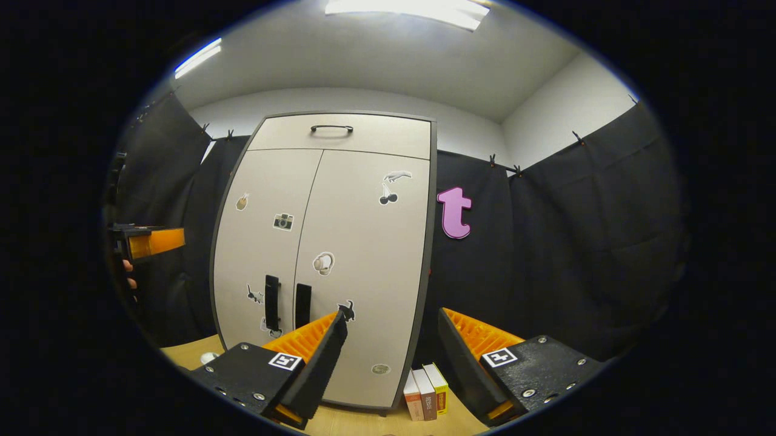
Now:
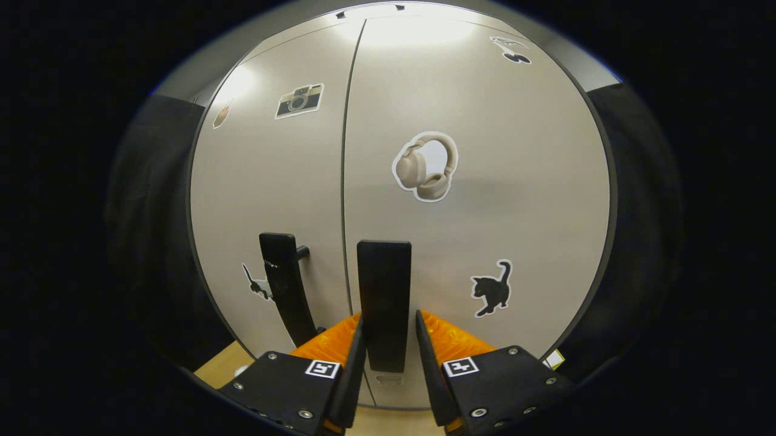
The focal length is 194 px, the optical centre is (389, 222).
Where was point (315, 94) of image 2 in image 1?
[290, 221]
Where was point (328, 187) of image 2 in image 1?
[291, 263]
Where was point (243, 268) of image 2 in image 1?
[247, 286]
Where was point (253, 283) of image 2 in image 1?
[250, 293]
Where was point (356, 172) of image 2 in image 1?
[301, 260]
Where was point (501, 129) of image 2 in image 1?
[354, 250]
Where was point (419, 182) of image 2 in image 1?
[320, 269]
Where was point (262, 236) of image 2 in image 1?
[267, 275]
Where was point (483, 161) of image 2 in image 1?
[343, 263]
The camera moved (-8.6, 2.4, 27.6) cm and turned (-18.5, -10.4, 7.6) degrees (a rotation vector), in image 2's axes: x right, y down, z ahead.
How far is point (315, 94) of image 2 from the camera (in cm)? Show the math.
Match in image 1: (290, 221)
Lens distortion: too large to triangulate
Depth by eye ≈ 13.1 cm
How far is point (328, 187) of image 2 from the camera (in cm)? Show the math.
Match in image 1: (291, 263)
Lens distortion: too large to triangulate
Depth by eye ≈ 14.0 cm
